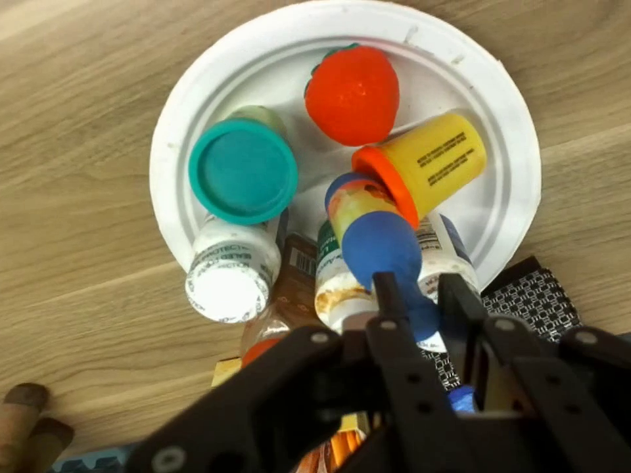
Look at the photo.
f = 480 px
| the red strawberry est. width (cm) | 4.5 |
| the yellow container est. width (cm) | 3.8 |
| the blue toy bottle seen at (382, 246)–the yellow container seen at (444, 160) distance (cm) | 6.7 |
| larger camera distance the white plate or the red strawberry | white plate |
